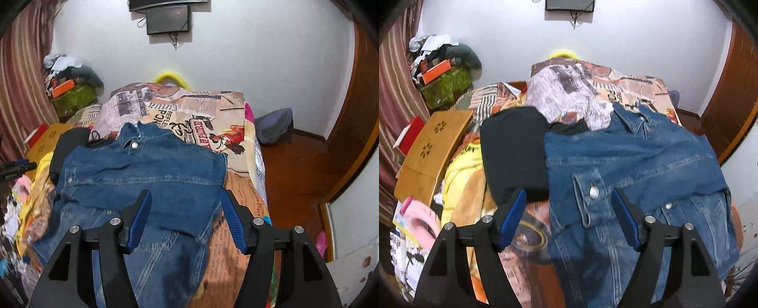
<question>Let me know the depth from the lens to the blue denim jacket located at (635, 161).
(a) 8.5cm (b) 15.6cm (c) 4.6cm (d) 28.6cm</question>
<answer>d</answer>
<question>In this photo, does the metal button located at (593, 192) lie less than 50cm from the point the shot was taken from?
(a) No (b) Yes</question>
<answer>b</answer>
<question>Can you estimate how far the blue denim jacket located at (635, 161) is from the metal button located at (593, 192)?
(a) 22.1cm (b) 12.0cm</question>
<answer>b</answer>
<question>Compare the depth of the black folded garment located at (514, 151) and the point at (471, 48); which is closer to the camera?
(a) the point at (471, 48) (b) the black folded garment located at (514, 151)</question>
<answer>b</answer>
